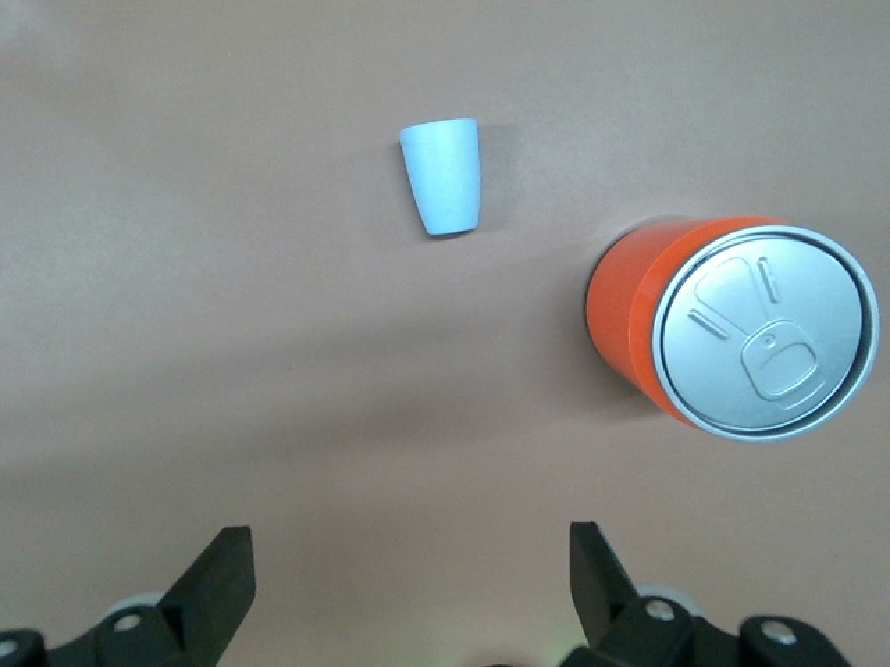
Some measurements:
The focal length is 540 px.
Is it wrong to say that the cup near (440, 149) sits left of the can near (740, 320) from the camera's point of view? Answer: no
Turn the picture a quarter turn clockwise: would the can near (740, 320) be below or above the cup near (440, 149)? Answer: below
